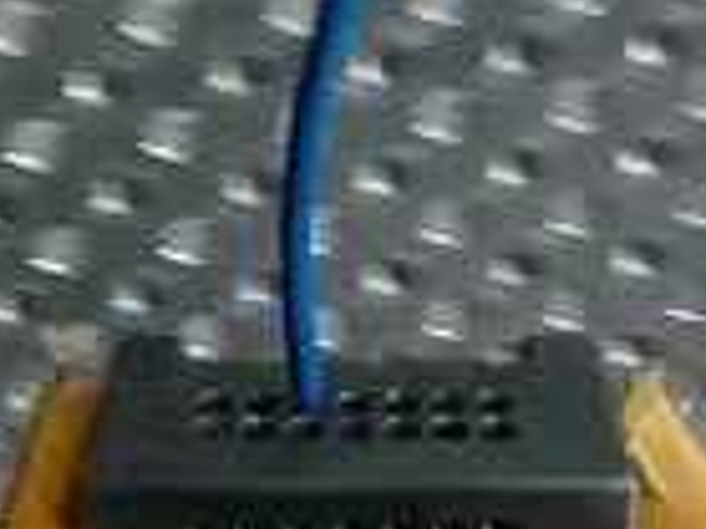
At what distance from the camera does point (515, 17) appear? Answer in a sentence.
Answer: Point (515, 17) sits 21.3 cm from the camera.
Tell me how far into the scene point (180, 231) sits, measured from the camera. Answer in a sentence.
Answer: The camera is separated from point (180, 231) by 23.3 cm.
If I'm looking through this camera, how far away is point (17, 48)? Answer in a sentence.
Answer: Relative to the camera, point (17, 48) sits at a depth of 21.0 cm.
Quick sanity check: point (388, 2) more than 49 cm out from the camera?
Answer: No.
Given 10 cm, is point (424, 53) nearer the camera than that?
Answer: No.
